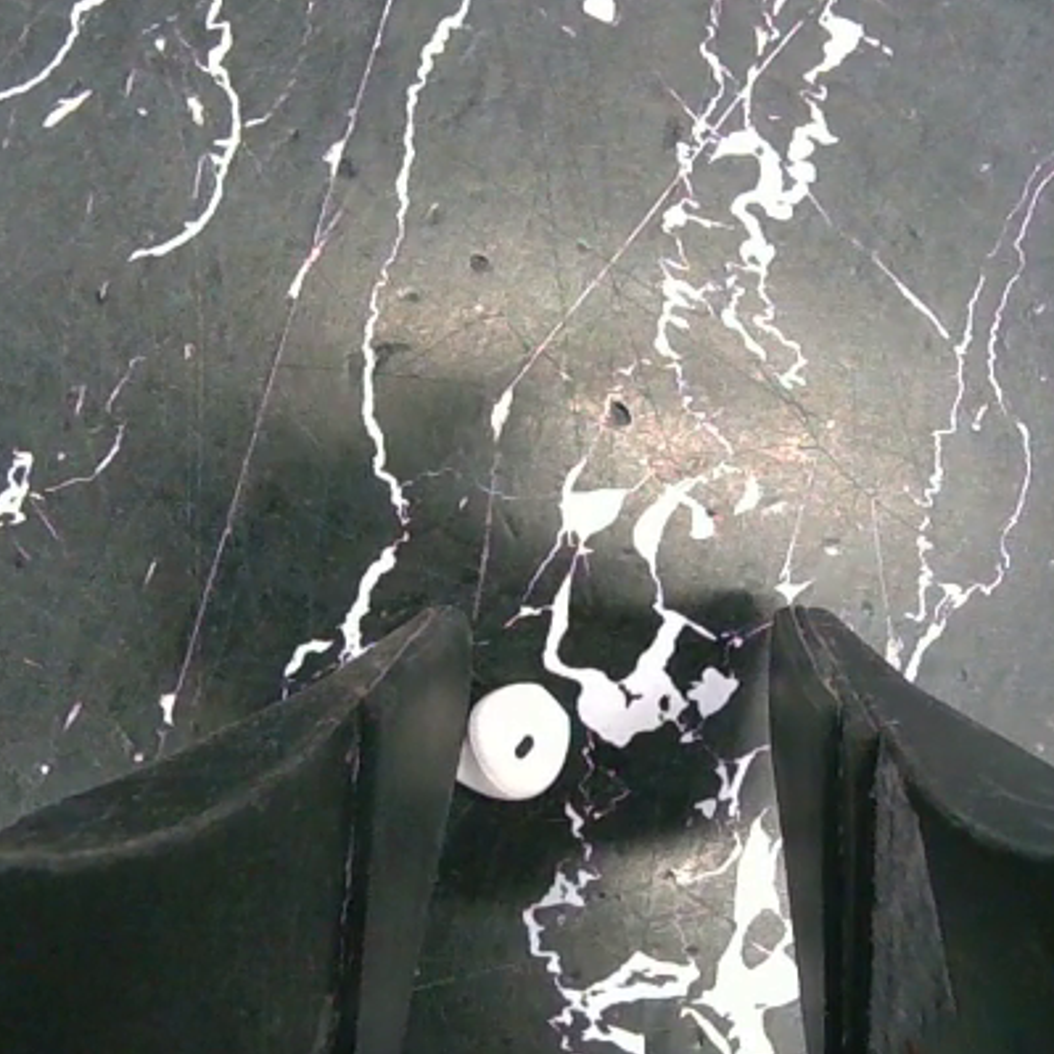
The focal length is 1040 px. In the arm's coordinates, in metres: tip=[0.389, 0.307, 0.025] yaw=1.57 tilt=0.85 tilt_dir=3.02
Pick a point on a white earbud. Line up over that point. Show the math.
White earbud: at (516, 751)
Where the gripper would land: (609, 617)
Gap right in the image ≈ -0.015 m
Gap up in the image ≈ -0.018 m
Image right, in the arm's axes = (cos(yaw), sin(yaw)) = (cos(1.57), sin(1.57)) = (0.001, 1.000)
Image up, in the arm's axes = (-sin(yaw), cos(yaw)) = (-1.000, 0.001)
Move = gap right × image right + gap up × image up = -0.015 × (0.001, 1.000) + (-0.018) × (-1.000, 0.001) = (0.018, -0.015) m
Goal = tip + move = (0.389, 0.307) + (0.018, -0.015) = (0.407, 0.292) m
Length of the move = √(0.018² + (-0.015)²) = 0.023 m
Lined up already (within 0.02 m)? 0.023 ≥ 0.02, so no
